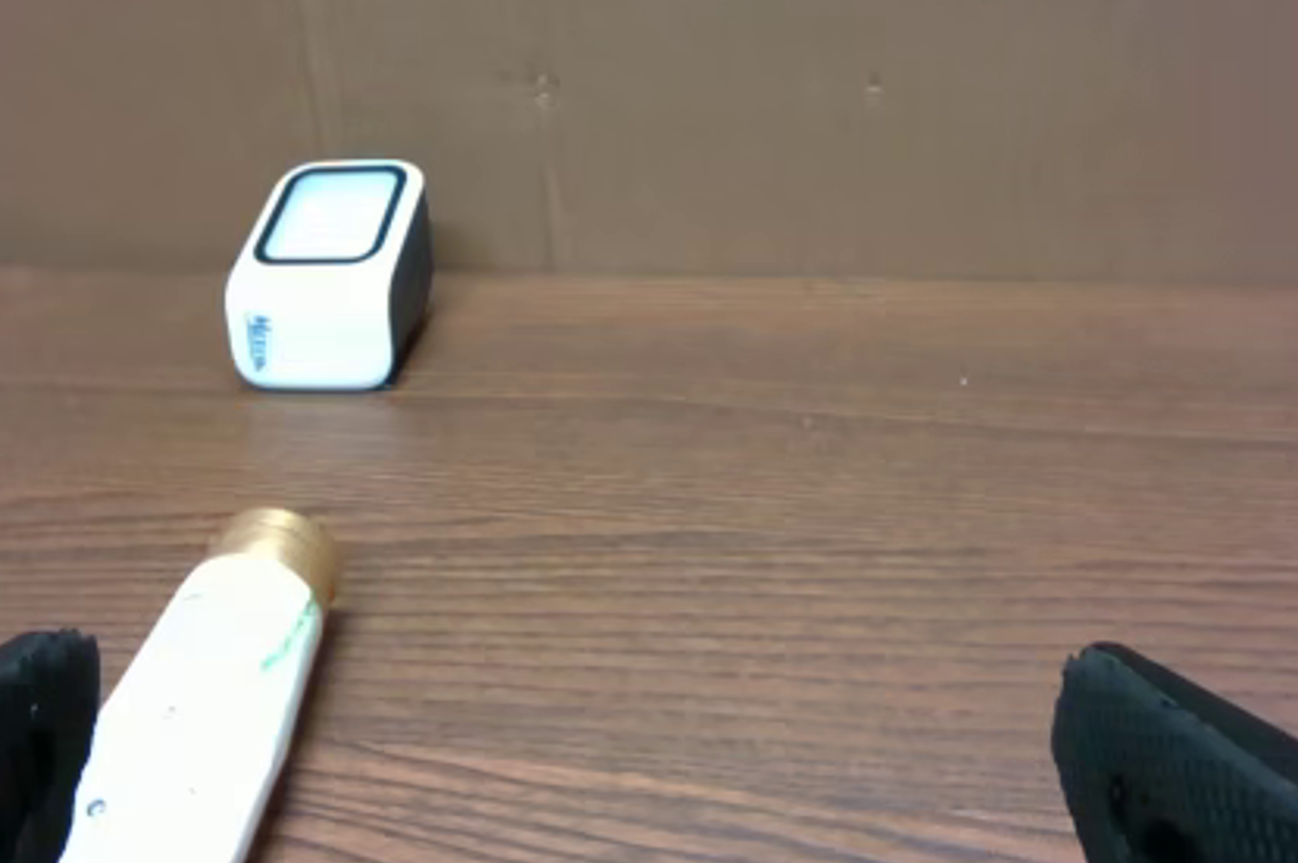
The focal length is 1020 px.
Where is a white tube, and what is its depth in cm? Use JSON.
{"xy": [192, 733], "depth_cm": 28.9}
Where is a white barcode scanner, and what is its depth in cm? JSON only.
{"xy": [329, 276], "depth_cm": 52.3}
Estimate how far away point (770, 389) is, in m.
0.51
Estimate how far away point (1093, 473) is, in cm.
42.7
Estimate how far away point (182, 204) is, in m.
0.72
